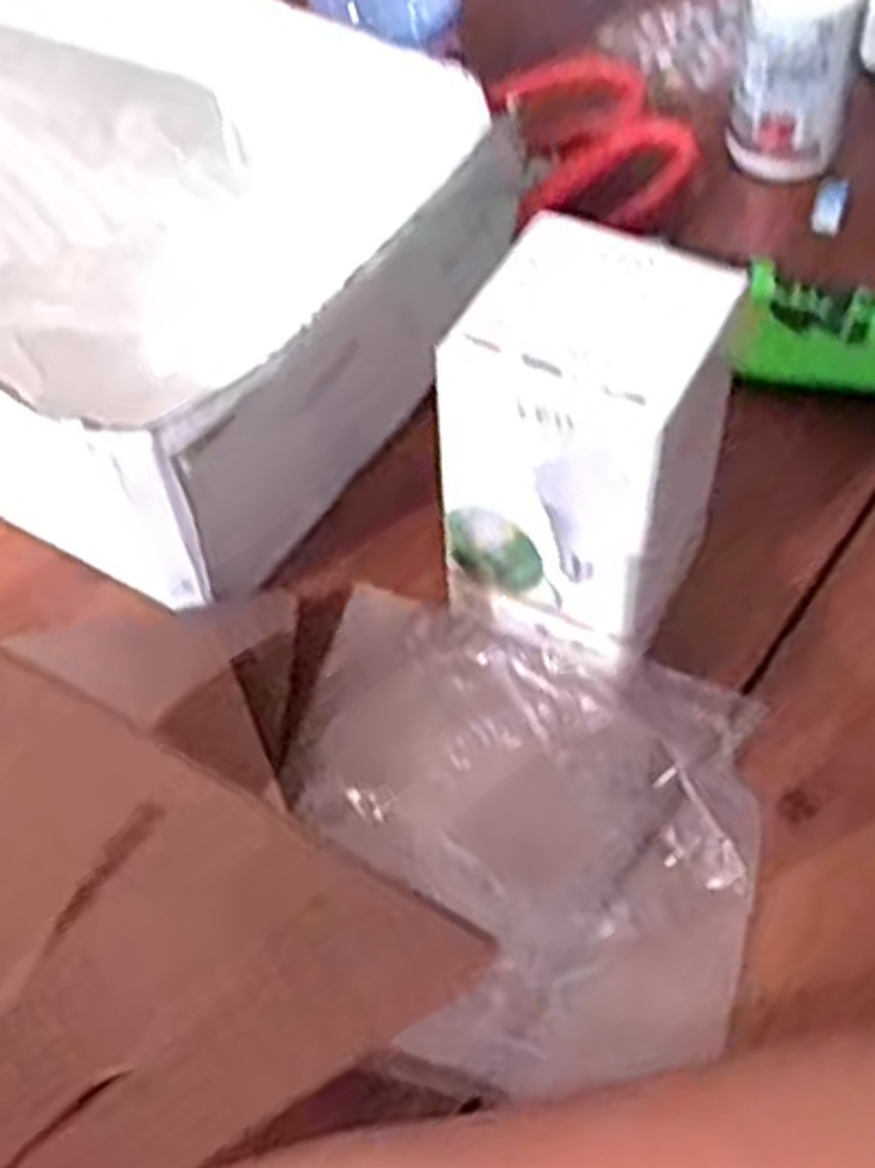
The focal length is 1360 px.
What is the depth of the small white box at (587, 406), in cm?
41.1
